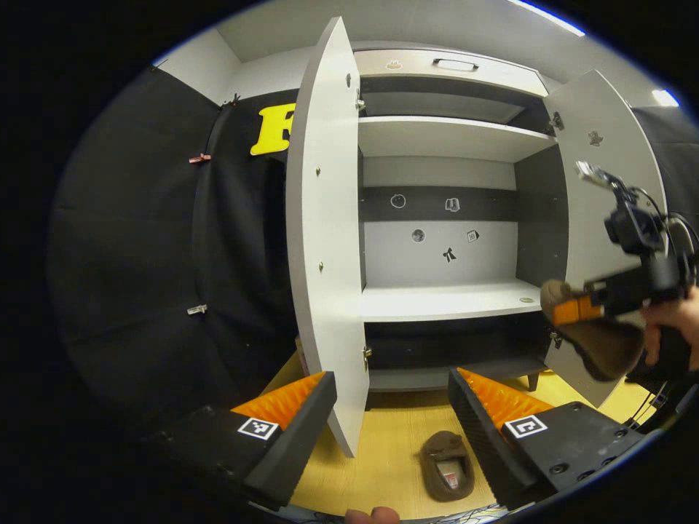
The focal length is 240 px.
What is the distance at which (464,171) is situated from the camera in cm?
62.1

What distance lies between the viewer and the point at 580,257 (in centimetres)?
30.3

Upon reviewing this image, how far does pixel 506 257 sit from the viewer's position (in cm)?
63.4

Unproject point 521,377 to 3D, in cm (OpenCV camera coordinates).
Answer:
(50.5, 40.9, 48.1)

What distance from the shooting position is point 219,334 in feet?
2.94

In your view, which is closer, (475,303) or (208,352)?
(475,303)

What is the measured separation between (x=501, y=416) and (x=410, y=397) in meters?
0.58

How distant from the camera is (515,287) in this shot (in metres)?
0.52

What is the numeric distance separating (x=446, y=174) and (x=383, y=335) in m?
0.61

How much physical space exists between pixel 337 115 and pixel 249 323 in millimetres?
969

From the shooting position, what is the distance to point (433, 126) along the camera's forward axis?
0.42 meters

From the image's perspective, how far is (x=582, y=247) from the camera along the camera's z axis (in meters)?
0.30

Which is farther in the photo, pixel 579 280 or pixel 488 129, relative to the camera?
pixel 488 129

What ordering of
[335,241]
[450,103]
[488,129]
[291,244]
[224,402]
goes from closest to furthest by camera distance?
[291,244] → [335,241] → [488,129] → [450,103] → [224,402]

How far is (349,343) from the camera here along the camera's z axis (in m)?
0.32

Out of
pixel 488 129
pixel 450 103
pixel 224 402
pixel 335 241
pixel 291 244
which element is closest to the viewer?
pixel 291 244

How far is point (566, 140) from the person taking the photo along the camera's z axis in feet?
0.91

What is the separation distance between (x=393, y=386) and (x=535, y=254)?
1.832 feet

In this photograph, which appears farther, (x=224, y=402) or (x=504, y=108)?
(x=224, y=402)

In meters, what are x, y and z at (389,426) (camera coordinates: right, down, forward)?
(0.073, 0.447, 0.421)

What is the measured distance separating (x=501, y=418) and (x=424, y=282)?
0.63 m

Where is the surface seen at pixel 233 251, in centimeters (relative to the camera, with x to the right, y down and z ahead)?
(-51.1, -5.3, 92.8)

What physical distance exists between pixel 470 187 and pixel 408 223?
9.64 inches
